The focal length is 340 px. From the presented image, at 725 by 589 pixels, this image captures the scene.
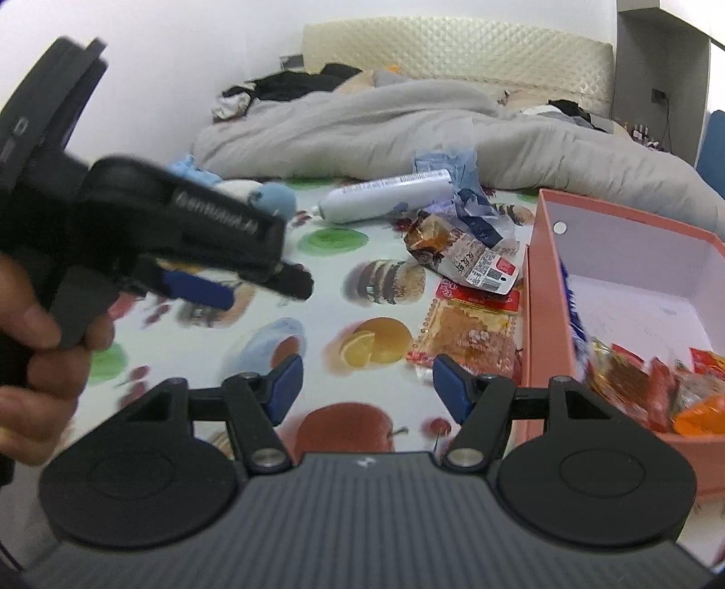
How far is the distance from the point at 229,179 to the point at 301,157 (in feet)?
0.774

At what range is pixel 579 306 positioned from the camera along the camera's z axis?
37.0cm

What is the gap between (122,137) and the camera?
3.559ft

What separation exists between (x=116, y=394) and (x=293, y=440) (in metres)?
0.211

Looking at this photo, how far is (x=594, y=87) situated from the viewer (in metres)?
1.335

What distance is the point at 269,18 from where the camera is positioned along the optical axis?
161.8 cm

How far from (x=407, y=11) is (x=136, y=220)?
2058 mm

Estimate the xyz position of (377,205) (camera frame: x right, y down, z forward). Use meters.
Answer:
(0.015, -0.121, 0.532)

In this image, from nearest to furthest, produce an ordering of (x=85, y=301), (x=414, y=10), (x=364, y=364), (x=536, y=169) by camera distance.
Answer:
(x=85, y=301) < (x=364, y=364) < (x=536, y=169) < (x=414, y=10)

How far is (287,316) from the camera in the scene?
15.20 inches

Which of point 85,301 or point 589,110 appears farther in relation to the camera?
point 589,110

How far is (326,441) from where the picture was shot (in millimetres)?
255

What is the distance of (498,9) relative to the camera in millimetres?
1315

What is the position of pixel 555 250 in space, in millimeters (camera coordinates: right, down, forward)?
(161, -26, 258)

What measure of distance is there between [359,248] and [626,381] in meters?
0.390

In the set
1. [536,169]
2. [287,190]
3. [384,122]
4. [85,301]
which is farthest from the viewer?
[384,122]

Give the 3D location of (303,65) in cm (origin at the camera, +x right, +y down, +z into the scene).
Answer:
(-39.2, -131.0, 171.9)

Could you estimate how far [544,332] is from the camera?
0.801 feet

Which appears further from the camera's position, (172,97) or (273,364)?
(172,97)

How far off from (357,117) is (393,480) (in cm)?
77.8

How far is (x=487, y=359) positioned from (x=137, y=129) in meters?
1.641

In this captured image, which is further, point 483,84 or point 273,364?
point 483,84

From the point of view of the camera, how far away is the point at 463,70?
5.010 feet
